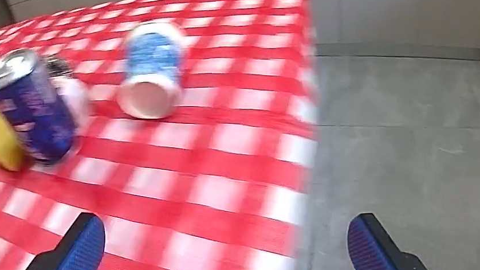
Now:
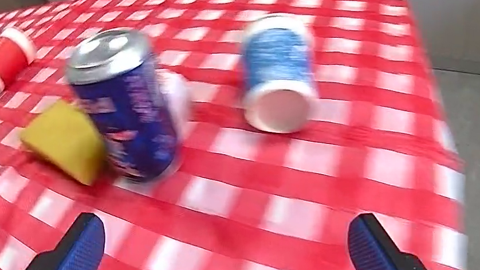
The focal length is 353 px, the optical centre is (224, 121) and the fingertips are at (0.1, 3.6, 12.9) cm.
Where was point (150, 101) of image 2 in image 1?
[40, 99]
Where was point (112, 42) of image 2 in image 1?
[16, 57]
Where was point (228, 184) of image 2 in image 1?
[108, 161]
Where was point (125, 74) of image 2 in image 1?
[18, 80]
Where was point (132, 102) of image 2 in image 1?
[25, 101]
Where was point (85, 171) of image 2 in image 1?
[11, 160]
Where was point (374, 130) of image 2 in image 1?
[231, 109]
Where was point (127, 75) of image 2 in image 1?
[20, 81]
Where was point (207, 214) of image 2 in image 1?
[90, 184]
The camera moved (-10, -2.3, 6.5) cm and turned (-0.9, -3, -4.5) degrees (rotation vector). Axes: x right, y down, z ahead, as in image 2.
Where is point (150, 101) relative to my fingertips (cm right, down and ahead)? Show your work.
In image 1: (40, 99)
Lens distortion: too large to triangulate
Depth by eye ≈ 23.5 cm
Right of the camera = (x − centre x) × depth ÷ focal length = (150 − 224) × 23.5 ÷ 353 = -4.9 cm
Down from the camera = (y − centre y) × depth ÷ focal length = (101 − 121) × 23.5 ÷ 353 = -1.3 cm
From the fingertips = (right, down, depth) − fingertips = (-4.9, -1.3, 23.5) − (0.1, 3.6, 12.9) = (-5.0, -4.9, 10.6) cm
If I closed now, would that point be between the fingertips? no
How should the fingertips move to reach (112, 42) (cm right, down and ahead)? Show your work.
In image 1: (16, 57)
Lens distortion: too large to triangulate
Depth by eye ≈ 22.8 cm
Right of the camera ≈ -7.7 cm
Down from the camera ≈ -5.4 cm
From the fingertips = (right, down, depth) − fingertips = (-7.7, -5.4, 22.8) − (0.1, 3.6, 12.9) = (-7.8, -9.0, 9.9) cm
If I closed now, would that point be between the fingertips? no
